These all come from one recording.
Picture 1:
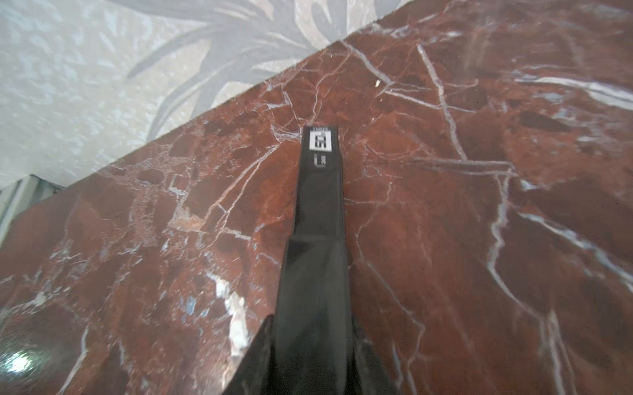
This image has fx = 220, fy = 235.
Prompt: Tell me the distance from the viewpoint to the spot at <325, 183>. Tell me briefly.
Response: Approximately 4.7 in.

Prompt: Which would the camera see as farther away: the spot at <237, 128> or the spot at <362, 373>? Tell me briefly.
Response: It's the spot at <237, 128>.

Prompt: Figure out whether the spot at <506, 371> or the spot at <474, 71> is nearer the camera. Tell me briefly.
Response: The spot at <506, 371>, it seems.

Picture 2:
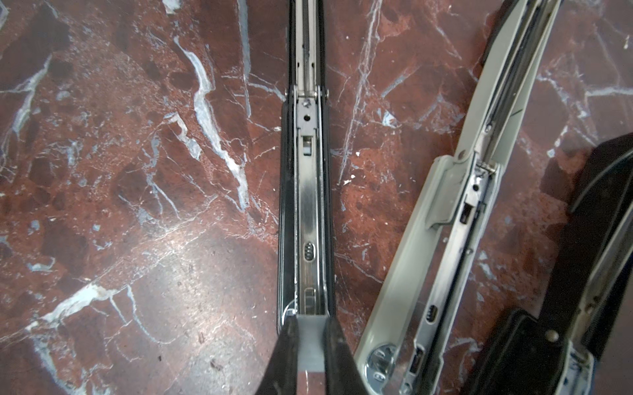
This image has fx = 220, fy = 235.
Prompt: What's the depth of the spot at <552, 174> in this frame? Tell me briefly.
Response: 6.3 in from the camera.

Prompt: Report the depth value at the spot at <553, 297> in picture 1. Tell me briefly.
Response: Its depth is about 4.1 in.

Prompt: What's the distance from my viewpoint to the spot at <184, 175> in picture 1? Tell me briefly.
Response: Its depth is about 8.5 in.

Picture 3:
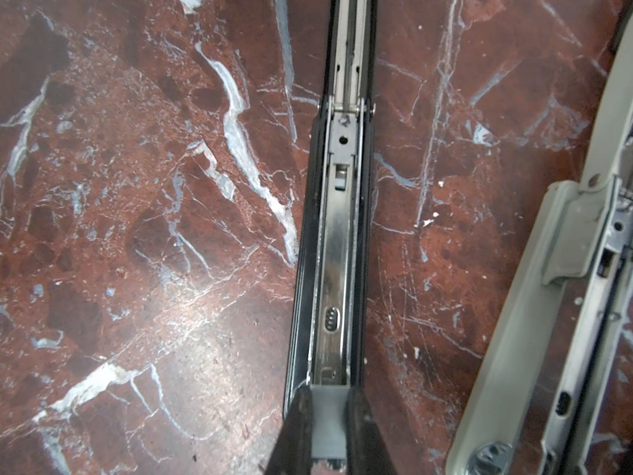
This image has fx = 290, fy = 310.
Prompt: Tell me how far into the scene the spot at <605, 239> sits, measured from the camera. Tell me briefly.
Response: Roughly 4.4 in from the viewpoint.

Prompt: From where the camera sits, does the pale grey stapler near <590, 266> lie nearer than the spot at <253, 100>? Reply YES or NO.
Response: YES

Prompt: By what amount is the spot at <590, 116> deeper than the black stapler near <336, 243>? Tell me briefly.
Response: Approximately 1.1 in.

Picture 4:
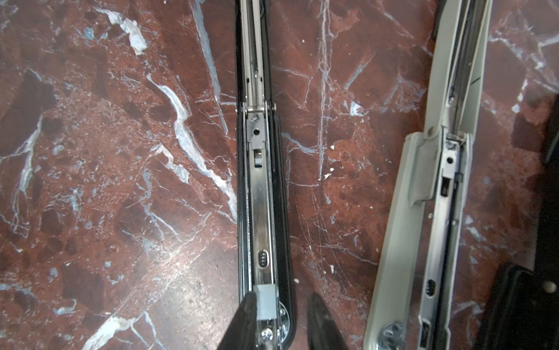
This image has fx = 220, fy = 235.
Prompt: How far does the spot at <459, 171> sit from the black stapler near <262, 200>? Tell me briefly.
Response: Estimated: 4.8 in.

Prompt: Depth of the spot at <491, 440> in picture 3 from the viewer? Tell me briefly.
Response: Around 5.0 in.

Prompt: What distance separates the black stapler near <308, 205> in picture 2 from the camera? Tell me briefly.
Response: 4.8 in, roughly.

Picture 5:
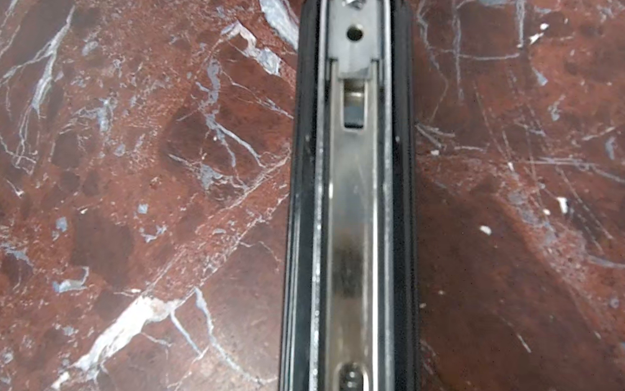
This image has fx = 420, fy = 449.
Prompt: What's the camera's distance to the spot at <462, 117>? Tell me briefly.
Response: Somewhere near 5.9 in.

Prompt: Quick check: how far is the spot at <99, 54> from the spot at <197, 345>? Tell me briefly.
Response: 5.5 in or so.

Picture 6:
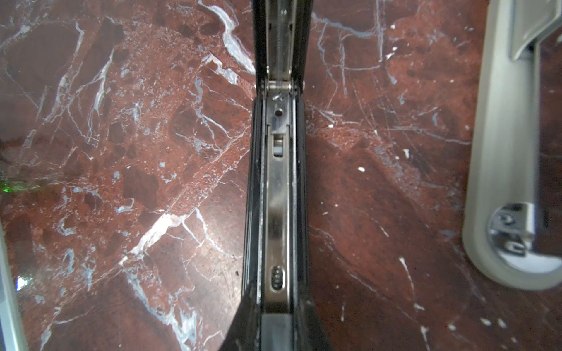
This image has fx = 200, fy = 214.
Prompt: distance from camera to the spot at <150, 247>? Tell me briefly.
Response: About 5.1 in.

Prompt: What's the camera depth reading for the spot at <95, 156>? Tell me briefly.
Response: About 6.1 in from the camera.

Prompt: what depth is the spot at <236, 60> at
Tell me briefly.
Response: The camera is 5.8 in from the spot at <236, 60>.

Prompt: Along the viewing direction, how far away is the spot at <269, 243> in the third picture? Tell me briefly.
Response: Estimated at 5.9 in.

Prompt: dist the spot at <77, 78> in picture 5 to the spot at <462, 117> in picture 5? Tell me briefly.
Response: I'd say 7.0 in.

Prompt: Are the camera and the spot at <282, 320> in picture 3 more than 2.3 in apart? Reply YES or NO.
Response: YES

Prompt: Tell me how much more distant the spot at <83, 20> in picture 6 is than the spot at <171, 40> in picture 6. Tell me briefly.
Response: Just about 1.1 in.

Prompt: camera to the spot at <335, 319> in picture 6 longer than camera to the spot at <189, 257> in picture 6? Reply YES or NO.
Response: NO

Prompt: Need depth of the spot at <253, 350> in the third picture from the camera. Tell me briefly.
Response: That's 5.7 in.

